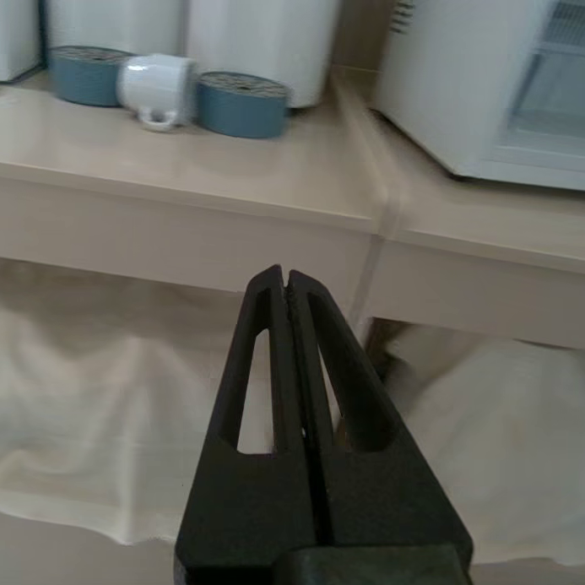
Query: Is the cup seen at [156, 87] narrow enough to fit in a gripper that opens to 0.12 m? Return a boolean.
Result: true
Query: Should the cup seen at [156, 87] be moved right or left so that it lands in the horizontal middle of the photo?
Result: right
